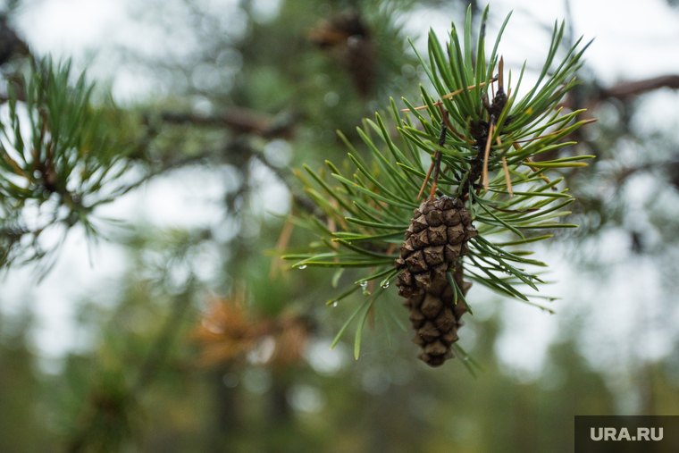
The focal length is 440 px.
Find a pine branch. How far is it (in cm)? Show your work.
Position in the image: (455, 175)
Opposite edges: (331, 301), (586, 46)
Apparent size = √((586 − 331)² + (301 − 46)²) = 361 px
Physical size ≈ 14.8 cm
Distance from the camera = focal length × physical size / apparent size = 440 × 14.8 / 361 = 18.0 cm
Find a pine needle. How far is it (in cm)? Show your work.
Position in the image: (451, 95)
Opposite edges: (401, 111), (497, 78)
Apparent size = √((497 − 401)² + (111 − 78)²) = 102 px
Physical size ≈ 3.6 cm
Distance from the camera = focal length × physical size / apparent size = 440 × 3.6 / 102 = 15.5 cm
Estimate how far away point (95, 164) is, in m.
0.256
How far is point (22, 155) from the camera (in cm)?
23.2
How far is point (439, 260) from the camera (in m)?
0.164
